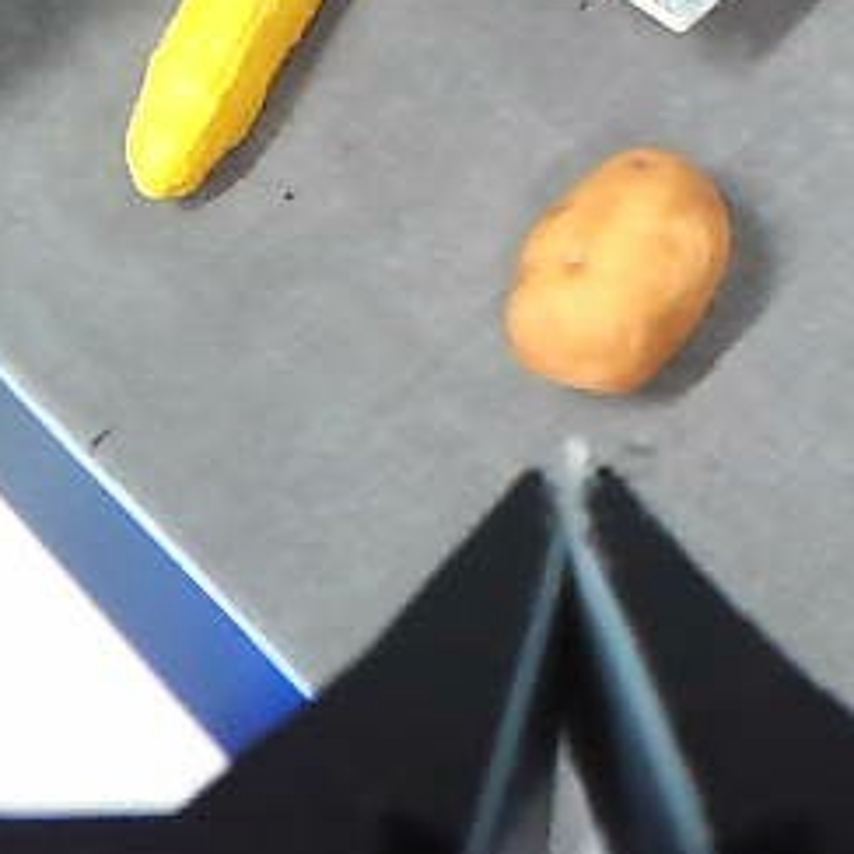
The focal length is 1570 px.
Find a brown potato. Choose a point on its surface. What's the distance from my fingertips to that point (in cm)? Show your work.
Where the fingertips would meet: at (572, 506), depth ≈ 13.4 cm
Brown potato: at (617, 271), depth ≈ 50.3 cm
Ahead = object depth − fingertip depth = 50.3 − 13.4 = 36.9 cm
Right of the fingertips ≈ 1.4 cm
Down from the fingertips ≈ -0.4 cm
Straight-line distance = √(ahead² + right² + down²) = √(36.9² + 1.4² + (-0.4)²) = 36.9 cm
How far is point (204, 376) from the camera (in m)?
0.56
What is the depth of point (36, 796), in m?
0.49
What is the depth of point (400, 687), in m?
0.09
